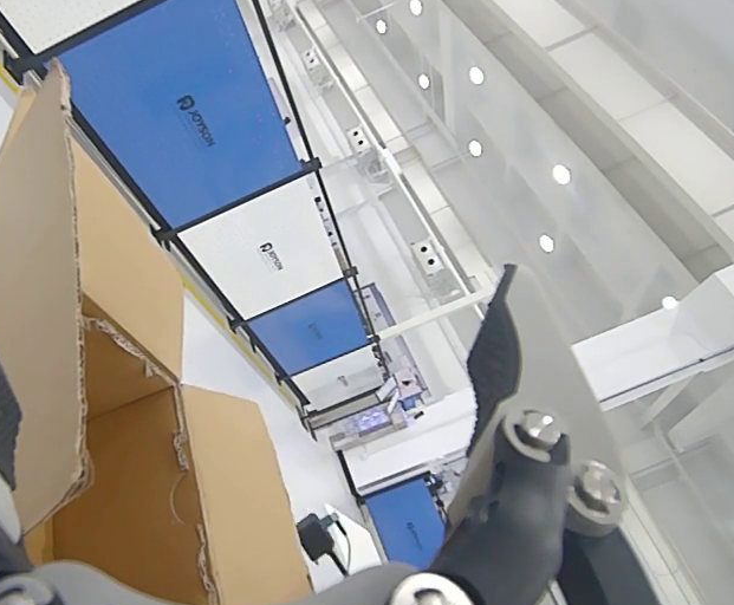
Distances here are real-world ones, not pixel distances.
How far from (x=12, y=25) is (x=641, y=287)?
878.7 cm

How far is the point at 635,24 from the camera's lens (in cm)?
875.3

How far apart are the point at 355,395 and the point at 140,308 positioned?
6378 mm

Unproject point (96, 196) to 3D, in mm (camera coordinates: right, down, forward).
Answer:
(-229, -90, 446)

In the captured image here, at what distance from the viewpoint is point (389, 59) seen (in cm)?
1111.0

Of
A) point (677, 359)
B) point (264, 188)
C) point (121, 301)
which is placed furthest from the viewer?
point (677, 359)

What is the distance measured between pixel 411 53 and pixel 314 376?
7.476 meters

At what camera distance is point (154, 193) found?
120.33 inches

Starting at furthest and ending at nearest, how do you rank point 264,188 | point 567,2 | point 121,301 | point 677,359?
point 567,2
point 677,359
point 264,188
point 121,301

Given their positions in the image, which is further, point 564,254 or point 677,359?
point 564,254

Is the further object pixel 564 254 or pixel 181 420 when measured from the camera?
pixel 564 254

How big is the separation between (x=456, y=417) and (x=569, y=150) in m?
4.369

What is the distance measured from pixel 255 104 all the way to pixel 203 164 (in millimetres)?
469

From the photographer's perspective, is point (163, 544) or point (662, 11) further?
point (662, 11)

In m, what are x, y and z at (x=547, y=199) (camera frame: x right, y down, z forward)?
(2.780, -1.651, 9.617)

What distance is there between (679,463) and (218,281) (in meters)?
8.279

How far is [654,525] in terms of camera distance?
9.328 m

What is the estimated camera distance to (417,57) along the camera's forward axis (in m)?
10.864

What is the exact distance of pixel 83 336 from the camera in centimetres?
44.1

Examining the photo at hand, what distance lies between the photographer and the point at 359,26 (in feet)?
36.587

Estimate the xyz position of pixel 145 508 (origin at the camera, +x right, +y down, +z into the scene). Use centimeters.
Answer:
(-20.2, 19.4, 51.1)

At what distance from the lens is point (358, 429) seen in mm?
7531

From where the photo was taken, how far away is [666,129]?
8.141 metres
